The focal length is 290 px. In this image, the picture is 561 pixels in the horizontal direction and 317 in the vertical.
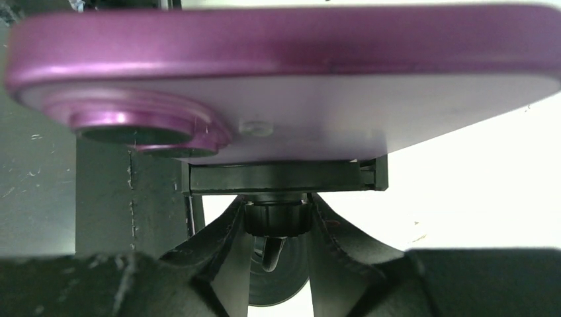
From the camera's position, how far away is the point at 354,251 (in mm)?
77

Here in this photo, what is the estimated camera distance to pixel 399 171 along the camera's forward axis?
332mm

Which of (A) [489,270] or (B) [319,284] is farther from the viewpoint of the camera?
(B) [319,284]

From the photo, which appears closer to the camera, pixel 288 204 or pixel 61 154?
pixel 288 204

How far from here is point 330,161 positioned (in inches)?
4.35

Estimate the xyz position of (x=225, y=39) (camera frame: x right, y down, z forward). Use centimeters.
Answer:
(-0.8, -1.7, 4.0)

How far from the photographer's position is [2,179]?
13.31 inches

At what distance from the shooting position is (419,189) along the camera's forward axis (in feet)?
1.07

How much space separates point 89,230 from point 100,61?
354mm

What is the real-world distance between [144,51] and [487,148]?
1.312 feet

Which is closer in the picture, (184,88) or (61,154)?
(184,88)

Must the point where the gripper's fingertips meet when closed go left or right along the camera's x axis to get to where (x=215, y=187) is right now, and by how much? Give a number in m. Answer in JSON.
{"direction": "left", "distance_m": 0.024}

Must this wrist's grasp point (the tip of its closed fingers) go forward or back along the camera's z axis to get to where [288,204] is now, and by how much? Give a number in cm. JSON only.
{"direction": "back", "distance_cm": 3.2}

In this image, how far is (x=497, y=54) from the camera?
41 mm

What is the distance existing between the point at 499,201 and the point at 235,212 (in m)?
0.34

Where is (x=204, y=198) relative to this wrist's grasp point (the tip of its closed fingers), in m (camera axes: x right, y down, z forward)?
(-0.085, 0.025, 0.176)

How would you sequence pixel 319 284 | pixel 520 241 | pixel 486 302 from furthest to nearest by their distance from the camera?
1. pixel 520 241
2. pixel 319 284
3. pixel 486 302

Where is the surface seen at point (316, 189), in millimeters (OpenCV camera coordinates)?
(14, 11, 111)

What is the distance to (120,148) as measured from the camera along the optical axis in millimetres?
342

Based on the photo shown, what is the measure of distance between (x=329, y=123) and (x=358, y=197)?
0.907ft

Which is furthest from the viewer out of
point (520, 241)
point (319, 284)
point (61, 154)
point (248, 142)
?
point (61, 154)

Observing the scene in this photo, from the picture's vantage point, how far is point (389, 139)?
0.08 metres

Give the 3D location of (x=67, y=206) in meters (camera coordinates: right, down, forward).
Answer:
(-0.247, 0.053, 0.328)

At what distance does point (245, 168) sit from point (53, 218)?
0.33 meters

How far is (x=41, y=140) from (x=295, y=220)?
38.4cm

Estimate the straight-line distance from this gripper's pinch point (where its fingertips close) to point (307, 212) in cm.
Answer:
3.0

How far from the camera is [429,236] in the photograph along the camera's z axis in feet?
1.03
